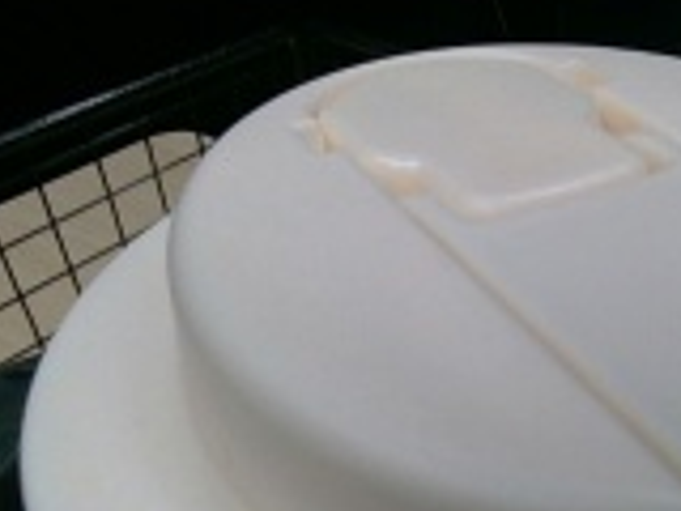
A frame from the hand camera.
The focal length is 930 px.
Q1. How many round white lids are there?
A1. There is one round white lid.

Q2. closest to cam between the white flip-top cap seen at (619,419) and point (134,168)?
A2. The white flip-top cap seen at (619,419).

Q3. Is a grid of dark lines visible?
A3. Yes, a grid of dark lines is visible at the left.

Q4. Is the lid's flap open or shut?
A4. The flap is shut.

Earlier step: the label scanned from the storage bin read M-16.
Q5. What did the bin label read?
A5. The bin label read M-16.

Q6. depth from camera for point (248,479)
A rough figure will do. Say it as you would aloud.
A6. Sixty-two millimetres.

